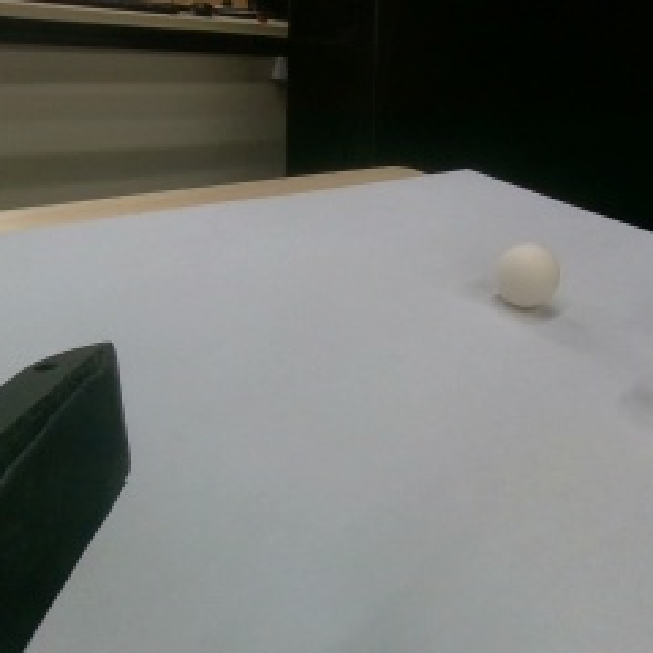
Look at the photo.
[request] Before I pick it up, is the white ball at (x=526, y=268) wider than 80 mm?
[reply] Nope
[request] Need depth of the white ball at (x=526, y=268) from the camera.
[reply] 35 cm
